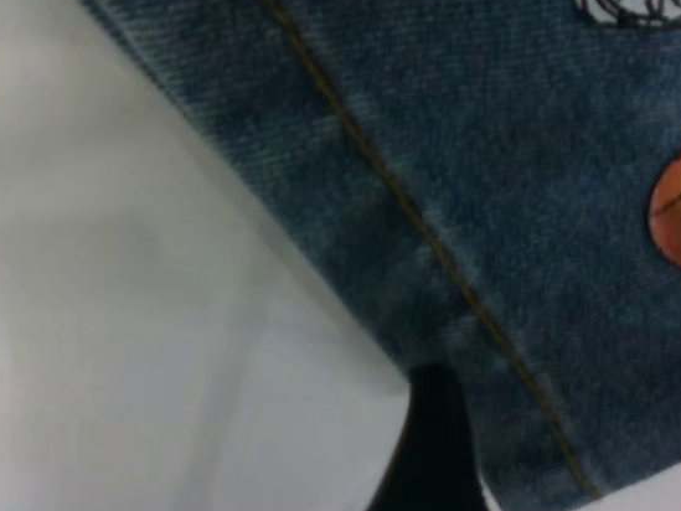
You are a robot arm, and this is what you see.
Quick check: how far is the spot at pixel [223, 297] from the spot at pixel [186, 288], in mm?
roughly 6 mm
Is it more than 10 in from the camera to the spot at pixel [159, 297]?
no
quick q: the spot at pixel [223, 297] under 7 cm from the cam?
no
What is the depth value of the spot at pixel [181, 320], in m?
roughly 0.130 m
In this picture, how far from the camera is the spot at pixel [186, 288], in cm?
roughly 12.7 cm
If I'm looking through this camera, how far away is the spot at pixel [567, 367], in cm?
roughly 11.9 cm
